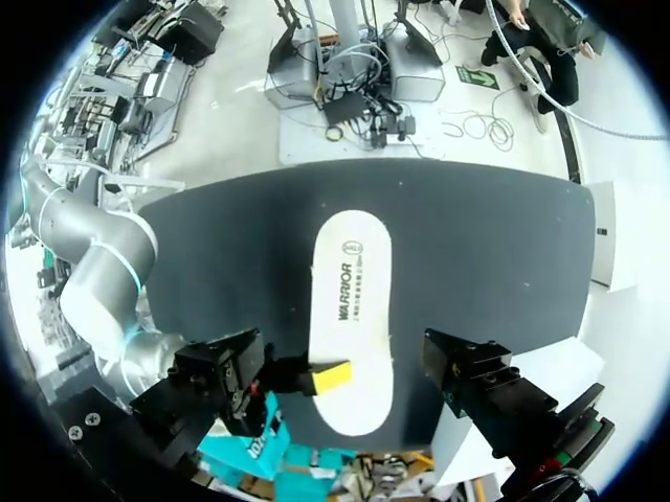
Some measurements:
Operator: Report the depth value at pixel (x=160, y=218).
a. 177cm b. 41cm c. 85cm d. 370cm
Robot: b
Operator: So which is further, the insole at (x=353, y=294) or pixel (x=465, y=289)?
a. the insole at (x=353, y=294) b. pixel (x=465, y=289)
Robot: b
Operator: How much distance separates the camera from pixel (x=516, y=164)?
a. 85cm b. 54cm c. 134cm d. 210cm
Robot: a
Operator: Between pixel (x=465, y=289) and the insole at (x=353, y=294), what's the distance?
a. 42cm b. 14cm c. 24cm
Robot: c
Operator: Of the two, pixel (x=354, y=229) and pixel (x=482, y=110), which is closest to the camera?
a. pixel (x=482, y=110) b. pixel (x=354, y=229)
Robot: b
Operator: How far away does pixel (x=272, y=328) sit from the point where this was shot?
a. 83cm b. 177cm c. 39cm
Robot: c
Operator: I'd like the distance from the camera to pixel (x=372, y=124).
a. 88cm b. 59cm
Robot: a
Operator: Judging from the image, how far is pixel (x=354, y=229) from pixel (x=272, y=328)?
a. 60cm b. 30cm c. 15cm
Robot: b
